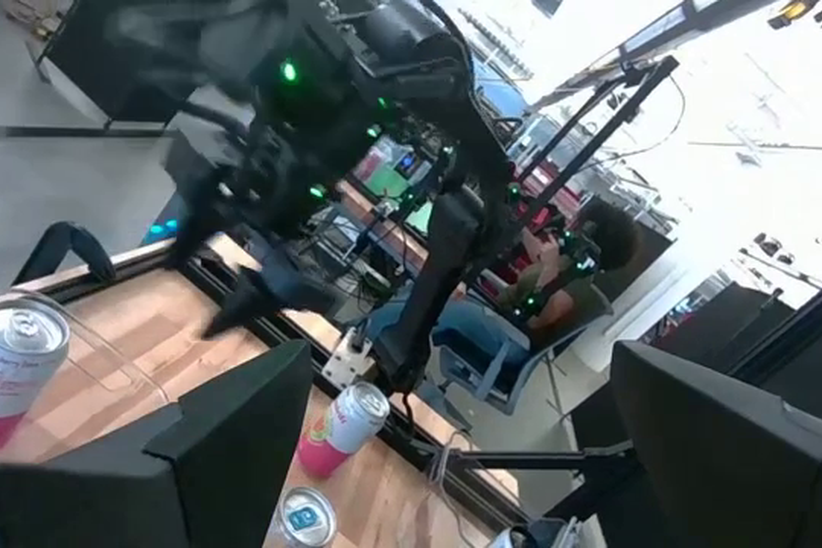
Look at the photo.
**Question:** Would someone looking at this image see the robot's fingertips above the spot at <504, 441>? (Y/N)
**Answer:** Y.

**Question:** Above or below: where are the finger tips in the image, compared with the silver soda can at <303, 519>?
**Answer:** The finger tips appear above the silver soda can at <303, 519> in the image.

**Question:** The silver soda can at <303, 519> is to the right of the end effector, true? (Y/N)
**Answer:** N

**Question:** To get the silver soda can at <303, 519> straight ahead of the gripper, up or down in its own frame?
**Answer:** Move the gripper down.

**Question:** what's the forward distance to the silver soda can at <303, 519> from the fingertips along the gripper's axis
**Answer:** It's 20.6 centimeters.

